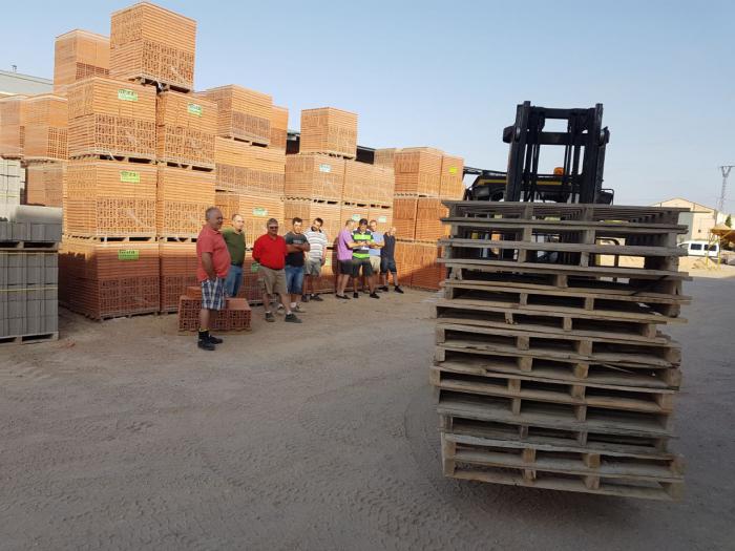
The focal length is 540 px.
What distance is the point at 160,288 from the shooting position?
9.90 meters

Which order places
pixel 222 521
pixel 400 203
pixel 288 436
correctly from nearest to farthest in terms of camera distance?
pixel 222 521
pixel 288 436
pixel 400 203

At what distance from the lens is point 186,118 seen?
9.94 m

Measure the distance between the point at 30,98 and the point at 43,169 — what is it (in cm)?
176

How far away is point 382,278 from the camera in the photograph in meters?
15.9

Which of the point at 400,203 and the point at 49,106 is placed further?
the point at 400,203

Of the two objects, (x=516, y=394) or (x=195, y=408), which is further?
(x=195, y=408)

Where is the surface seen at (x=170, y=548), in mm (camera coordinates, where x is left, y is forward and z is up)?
(1147, 3127, -1590)

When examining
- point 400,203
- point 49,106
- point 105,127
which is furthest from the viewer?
point 400,203

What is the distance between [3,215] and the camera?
8.22 meters

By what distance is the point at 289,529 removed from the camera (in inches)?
132

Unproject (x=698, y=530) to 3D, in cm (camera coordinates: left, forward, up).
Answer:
(-224, 363, -173)

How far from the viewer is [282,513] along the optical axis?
139 inches

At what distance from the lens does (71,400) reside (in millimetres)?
5473

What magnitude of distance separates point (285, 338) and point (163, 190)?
3.60 meters

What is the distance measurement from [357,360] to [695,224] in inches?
3298

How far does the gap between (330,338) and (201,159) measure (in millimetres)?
4391

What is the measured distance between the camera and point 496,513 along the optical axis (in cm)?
369

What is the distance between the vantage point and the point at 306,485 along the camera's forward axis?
3934mm

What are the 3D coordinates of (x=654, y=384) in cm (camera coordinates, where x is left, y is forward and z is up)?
(-186, 347, -71)

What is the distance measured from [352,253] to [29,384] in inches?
326

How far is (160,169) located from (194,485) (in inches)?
285

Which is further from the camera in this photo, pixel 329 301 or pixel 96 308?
pixel 329 301
